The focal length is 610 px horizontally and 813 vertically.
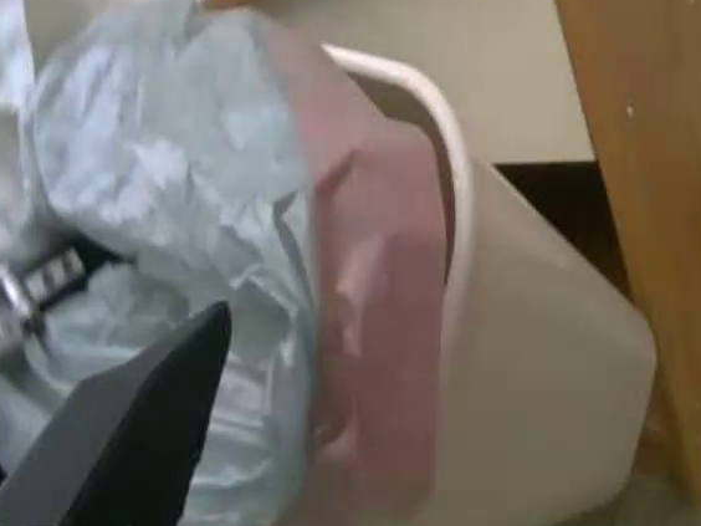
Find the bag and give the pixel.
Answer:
(167, 168)

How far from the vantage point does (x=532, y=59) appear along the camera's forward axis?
0.387 m

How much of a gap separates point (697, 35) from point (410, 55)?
237 mm

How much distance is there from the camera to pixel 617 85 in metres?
0.382

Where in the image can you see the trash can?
[538,377]

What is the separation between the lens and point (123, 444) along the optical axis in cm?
9.3

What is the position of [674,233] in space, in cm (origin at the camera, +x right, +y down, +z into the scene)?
(25.3, -1.7, 44.6)

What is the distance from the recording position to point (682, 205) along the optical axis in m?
0.453

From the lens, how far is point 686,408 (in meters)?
0.480

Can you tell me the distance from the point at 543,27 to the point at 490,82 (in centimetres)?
5.9

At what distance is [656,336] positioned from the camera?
0.445 m

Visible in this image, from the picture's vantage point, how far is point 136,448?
0.097 m

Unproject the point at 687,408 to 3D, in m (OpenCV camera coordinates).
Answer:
(0.284, 0.093, 0.480)

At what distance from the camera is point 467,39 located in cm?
41.4
